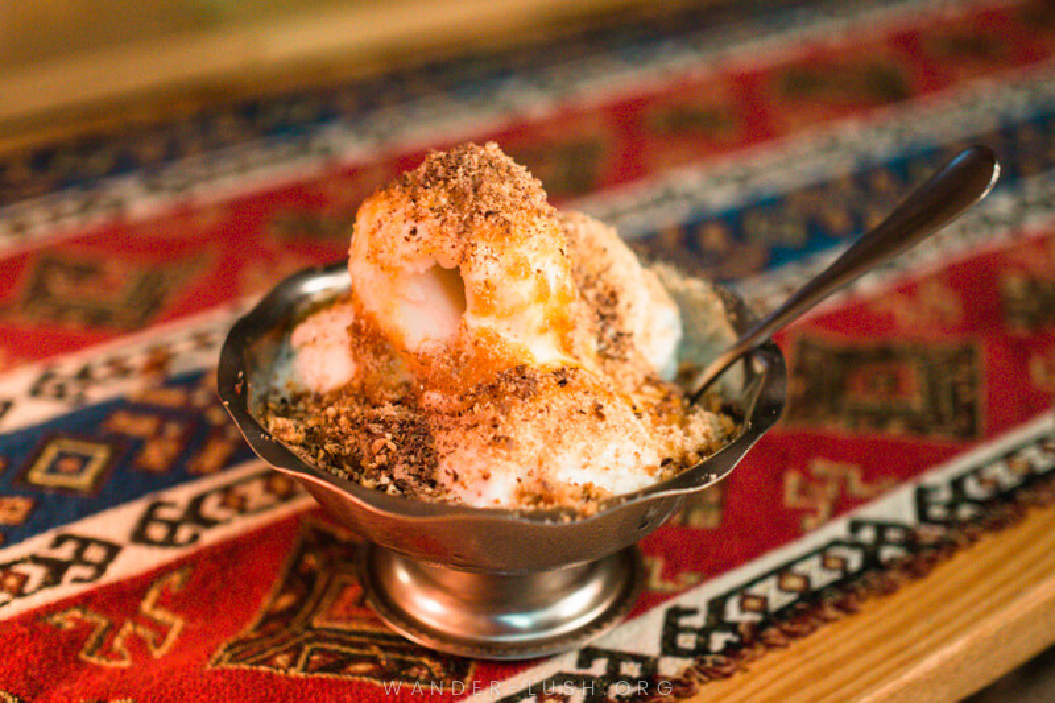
Measured along its longest side, the bowl pedestal base is about 5.1 cm.
The scene depth at the metal spoon is 28.1 cm.
The straight-line distance between the metal spoon seen at [874, 245] and the bowl pedestal base seen at [499, 603] is 9.9 cm.
